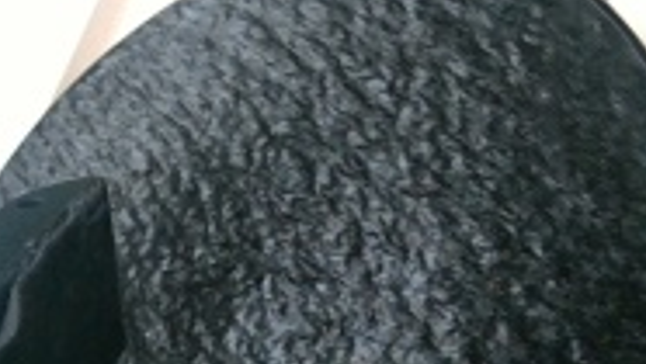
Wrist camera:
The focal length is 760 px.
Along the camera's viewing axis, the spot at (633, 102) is 14.1 cm out.
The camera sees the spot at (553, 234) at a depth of 14.0 cm.
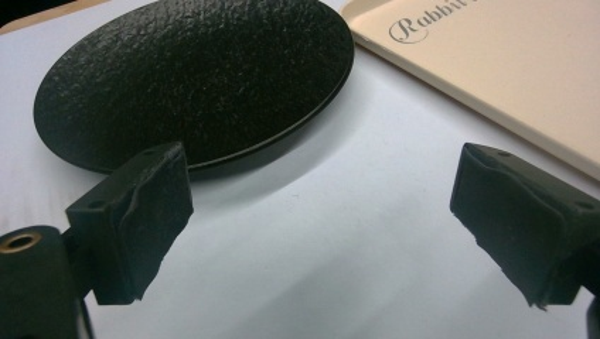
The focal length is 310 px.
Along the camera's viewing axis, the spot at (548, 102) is 18.2 cm out.
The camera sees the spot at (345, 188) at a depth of 15.7 cm.
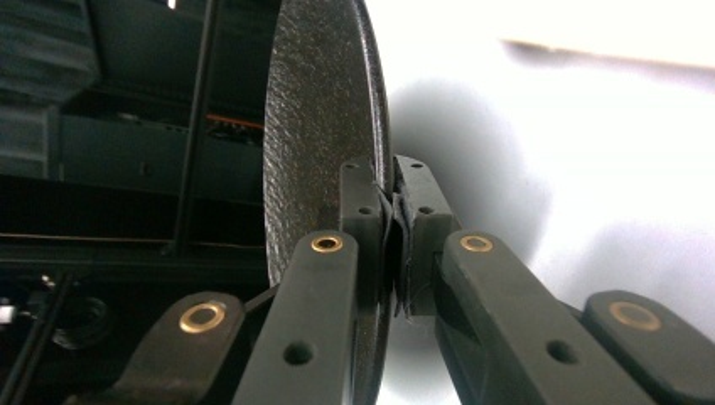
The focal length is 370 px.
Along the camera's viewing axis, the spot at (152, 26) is 146.5 cm out.
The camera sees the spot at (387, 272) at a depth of 9.7 cm.
